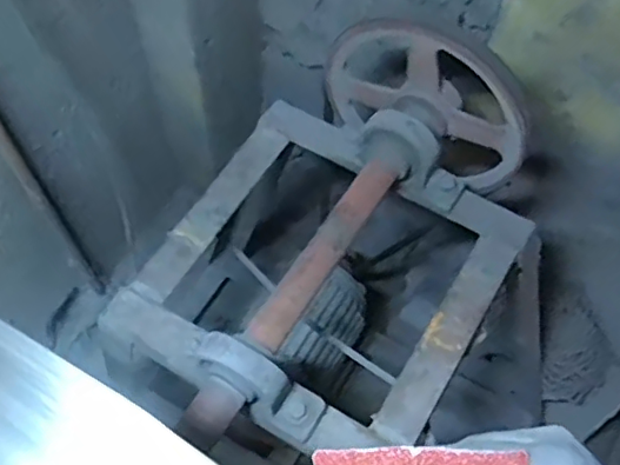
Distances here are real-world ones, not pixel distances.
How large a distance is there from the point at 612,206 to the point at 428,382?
51.4 cm

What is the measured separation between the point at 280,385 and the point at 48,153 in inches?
22.56

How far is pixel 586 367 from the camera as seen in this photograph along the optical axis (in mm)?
1068

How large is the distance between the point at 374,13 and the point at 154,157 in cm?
48.5

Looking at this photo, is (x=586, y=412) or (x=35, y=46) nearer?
(x=35, y=46)

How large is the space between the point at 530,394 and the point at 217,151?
703mm

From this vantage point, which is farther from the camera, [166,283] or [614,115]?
[614,115]

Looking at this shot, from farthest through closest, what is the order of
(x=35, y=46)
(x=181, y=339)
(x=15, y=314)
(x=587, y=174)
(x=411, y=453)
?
(x=15, y=314), (x=587, y=174), (x=35, y=46), (x=181, y=339), (x=411, y=453)

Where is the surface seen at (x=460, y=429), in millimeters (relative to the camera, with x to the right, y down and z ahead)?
(268, 350, 1161)

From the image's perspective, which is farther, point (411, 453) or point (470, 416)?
point (470, 416)

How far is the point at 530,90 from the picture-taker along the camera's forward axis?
0.951 metres

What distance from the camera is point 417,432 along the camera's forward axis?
2.142 feet

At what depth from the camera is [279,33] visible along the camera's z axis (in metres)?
1.120

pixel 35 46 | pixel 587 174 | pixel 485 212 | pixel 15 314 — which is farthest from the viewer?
pixel 15 314

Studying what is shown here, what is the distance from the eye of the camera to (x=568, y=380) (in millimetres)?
1061

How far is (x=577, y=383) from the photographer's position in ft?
3.511

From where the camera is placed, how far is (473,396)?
1163 mm

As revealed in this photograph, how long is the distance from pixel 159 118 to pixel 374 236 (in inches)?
18.67

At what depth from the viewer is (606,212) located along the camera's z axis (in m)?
1.026

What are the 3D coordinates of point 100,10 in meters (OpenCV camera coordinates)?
(-0.293, -0.310, 0.956)

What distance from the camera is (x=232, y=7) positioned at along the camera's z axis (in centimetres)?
105.1

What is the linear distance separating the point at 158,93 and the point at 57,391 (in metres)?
0.806

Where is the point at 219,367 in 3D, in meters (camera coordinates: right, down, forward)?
(-0.086, 0.130, 0.629)
